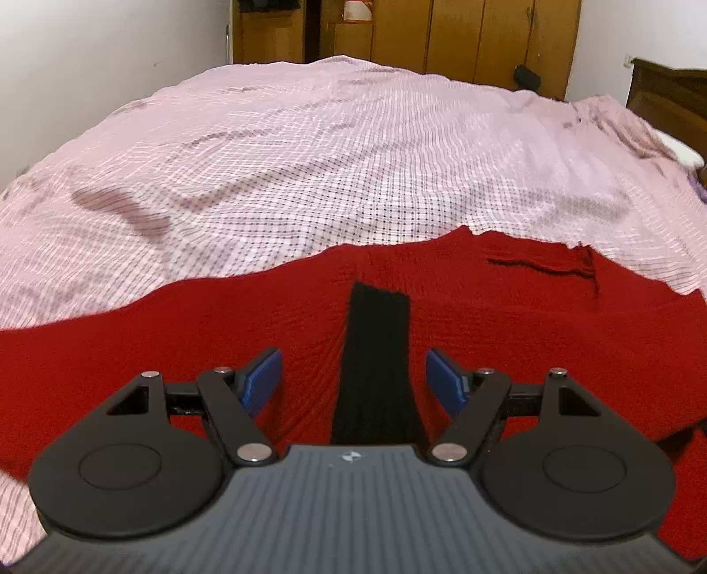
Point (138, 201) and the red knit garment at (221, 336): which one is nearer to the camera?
The red knit garment at (221, 336).
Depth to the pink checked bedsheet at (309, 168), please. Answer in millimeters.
About 347 millimeters.
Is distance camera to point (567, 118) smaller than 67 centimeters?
No.
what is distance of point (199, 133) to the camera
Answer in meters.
About 0.437 meters.
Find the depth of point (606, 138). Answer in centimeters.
About 72.3 centimeters.
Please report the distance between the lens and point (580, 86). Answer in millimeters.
About 1761 millimeters.
